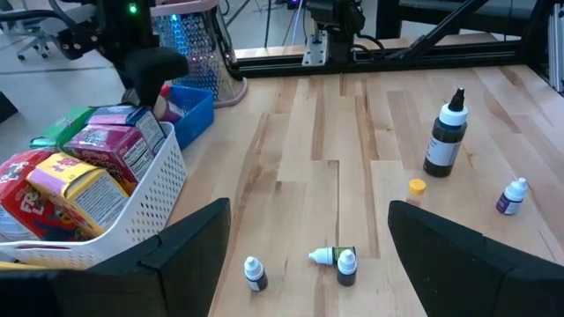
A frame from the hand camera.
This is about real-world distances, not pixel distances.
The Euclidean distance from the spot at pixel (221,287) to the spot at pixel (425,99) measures 45 centimetres.
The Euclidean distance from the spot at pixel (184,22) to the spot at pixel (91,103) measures 263 centimetres.
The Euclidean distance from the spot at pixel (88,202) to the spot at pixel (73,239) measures 9 centimetres.
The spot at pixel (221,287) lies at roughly 30 centimetres from the camera.
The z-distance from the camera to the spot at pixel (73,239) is 31 centimetres.
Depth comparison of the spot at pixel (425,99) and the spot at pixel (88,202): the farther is the spot at pixel (425,99).
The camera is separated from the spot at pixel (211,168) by 44 centimetres.
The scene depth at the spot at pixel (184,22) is 50 centimetres.
